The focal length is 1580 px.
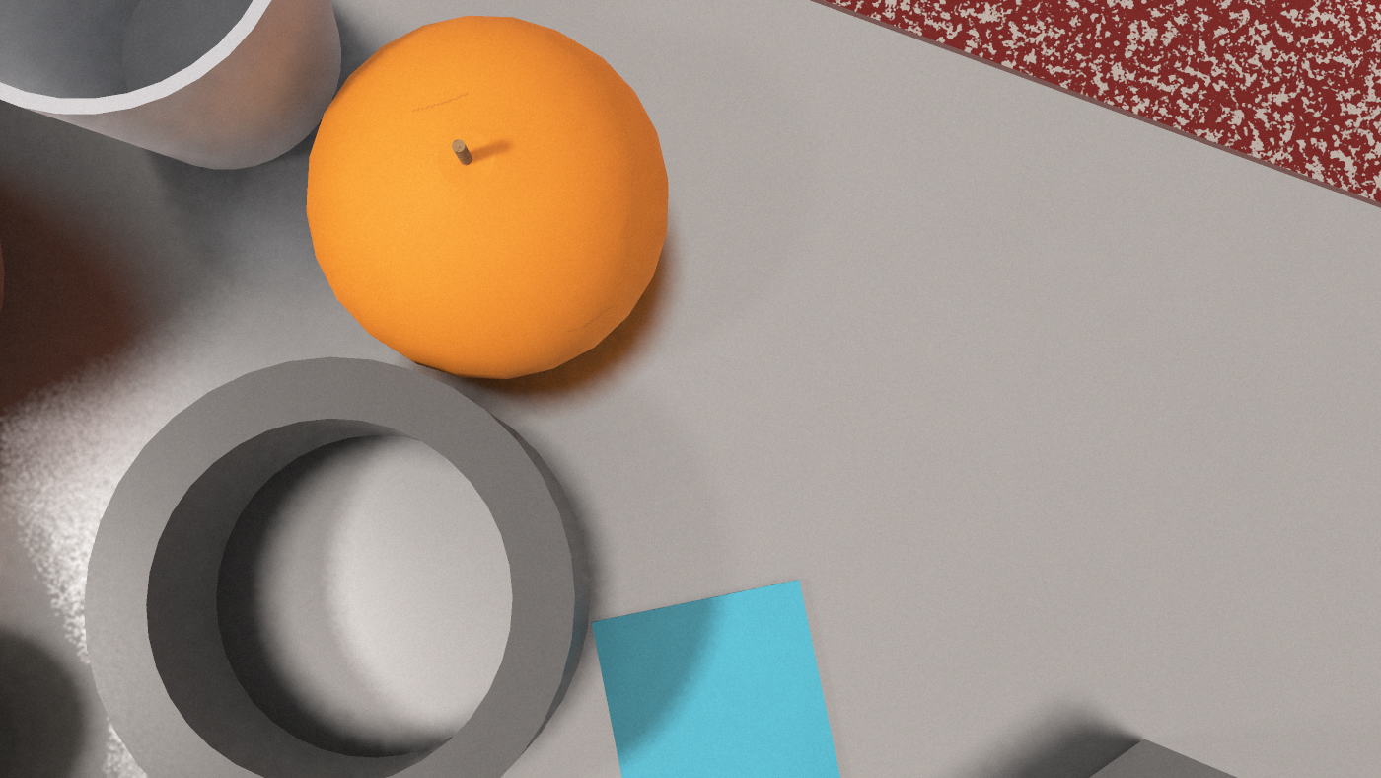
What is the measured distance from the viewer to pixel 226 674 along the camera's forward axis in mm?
367

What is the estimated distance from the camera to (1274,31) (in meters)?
1.19

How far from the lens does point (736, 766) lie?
0.37 m

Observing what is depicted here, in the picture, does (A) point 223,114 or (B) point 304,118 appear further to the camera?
(B) point 304,118

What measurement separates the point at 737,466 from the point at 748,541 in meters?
0.02

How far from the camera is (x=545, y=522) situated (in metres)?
0.33

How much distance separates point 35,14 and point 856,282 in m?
0.20

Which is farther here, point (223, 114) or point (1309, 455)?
point (1309, 455)

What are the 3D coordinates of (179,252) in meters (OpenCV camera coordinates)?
(-0.124, -0.033, 0.384)

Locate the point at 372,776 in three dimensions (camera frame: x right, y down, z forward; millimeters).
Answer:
(-68, 82, 336)

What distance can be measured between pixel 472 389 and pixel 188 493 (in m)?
0.07

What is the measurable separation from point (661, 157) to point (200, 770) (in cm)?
16.0

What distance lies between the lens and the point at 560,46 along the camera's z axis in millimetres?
329

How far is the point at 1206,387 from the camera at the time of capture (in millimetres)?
380

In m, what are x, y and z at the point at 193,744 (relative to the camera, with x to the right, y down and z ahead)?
(-0.102, 0.073, 0.325)

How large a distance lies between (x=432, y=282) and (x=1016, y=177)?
151 millimetres

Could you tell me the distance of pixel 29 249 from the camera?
38.4 cm

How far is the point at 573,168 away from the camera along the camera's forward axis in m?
0.32

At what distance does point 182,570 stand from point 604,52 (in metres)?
0.16

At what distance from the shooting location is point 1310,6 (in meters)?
1.19
